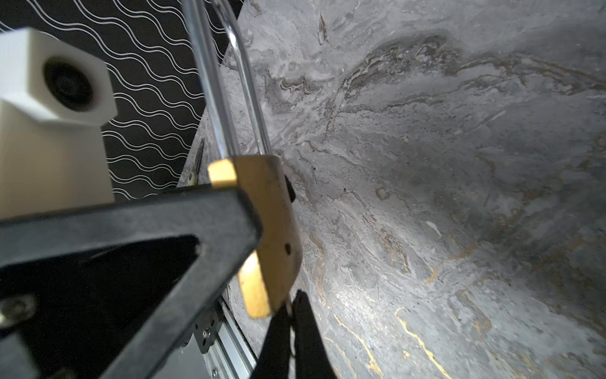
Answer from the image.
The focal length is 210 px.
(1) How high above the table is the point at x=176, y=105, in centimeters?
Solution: Its height is 4.0 centimeters.
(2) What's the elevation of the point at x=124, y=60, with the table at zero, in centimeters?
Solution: It's 15.7 centimeters up.
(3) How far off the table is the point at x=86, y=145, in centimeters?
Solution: It's 20.6 centimeters up.
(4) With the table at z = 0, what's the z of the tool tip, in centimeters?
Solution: The drop is 13.6 centimeters.
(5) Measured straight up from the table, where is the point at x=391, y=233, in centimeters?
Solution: It's 0.0 centimeters up.
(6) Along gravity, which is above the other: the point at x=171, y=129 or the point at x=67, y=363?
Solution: It's the point at x=67, y=363.
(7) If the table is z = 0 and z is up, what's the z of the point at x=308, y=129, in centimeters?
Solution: It's 0.0 centimeters up.
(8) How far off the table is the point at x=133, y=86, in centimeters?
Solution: It's 13.0 centimeters up.
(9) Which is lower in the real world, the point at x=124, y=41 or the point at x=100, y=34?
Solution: It's the point at x=124, y=41.
